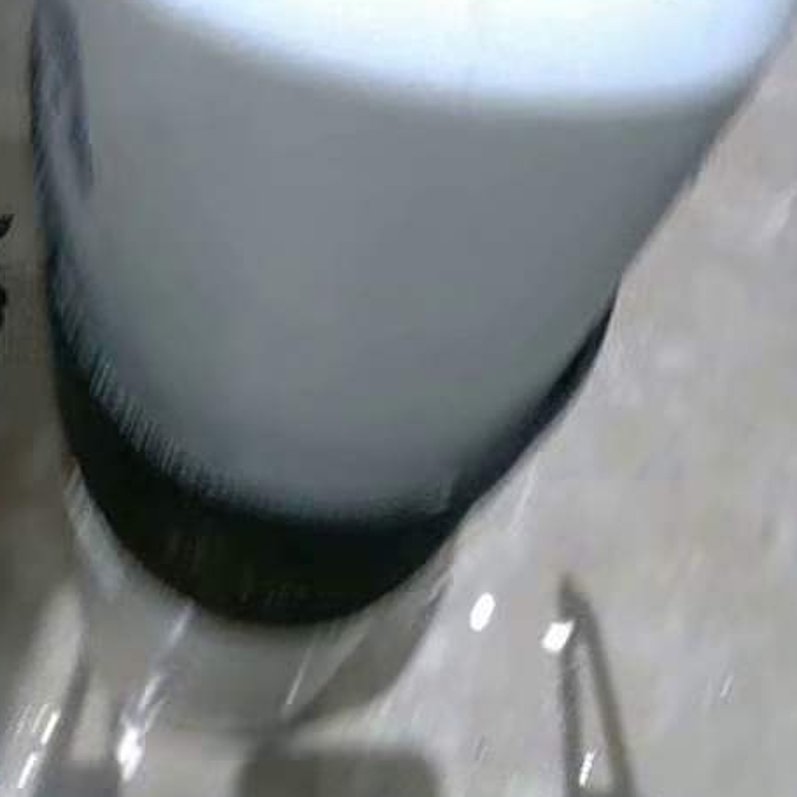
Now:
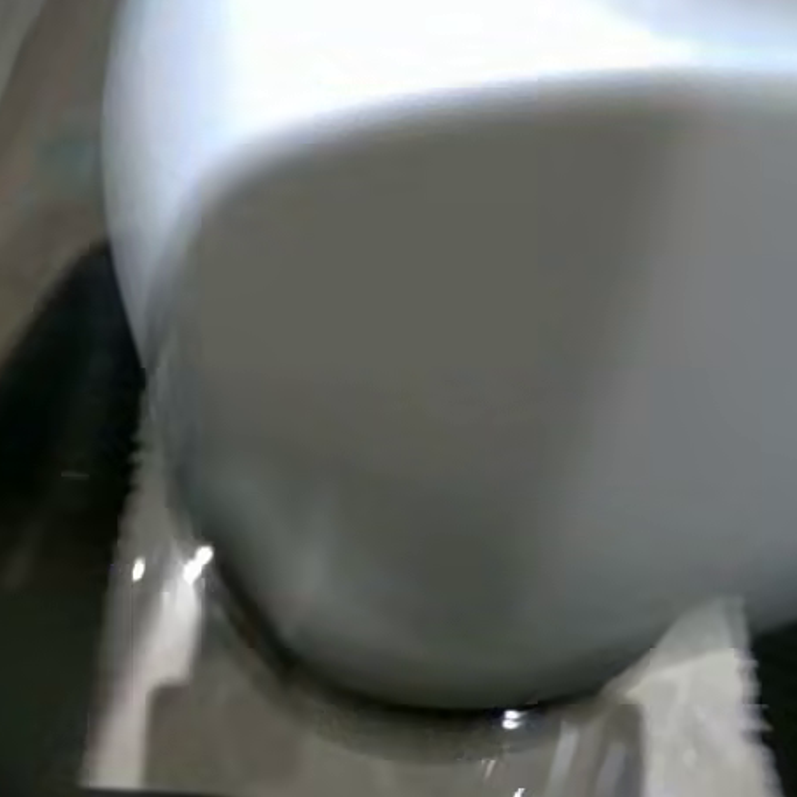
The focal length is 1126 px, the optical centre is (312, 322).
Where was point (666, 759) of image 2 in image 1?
out of view
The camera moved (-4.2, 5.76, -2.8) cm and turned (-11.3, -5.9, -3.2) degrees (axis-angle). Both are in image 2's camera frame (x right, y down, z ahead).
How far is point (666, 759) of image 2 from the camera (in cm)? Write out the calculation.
In image 1: out of view, so can't triangulate
Depth by eye ≈ 24.4 cm
